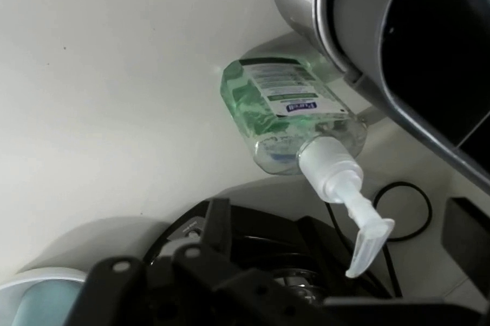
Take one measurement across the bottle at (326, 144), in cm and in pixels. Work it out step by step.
True size ~ 5.5 cm
Edges: (289, 174), (358, 119)
Size in pixels = sqrt((358 - 289)**2 + (174 - 119)**2) = 88 px
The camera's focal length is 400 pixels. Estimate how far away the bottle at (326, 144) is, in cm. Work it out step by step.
Depth = focal length * true size / size in pixels = 400 * 5.5 / 88 = 25.0 cm
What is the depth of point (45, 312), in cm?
33.6
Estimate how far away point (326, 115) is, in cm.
23.6
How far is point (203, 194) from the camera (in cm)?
36.8
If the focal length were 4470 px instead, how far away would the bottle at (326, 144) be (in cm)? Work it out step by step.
Depth = focal length * true size / size in pixels = 4470 * 5.5 / 88 = 279.4 cm
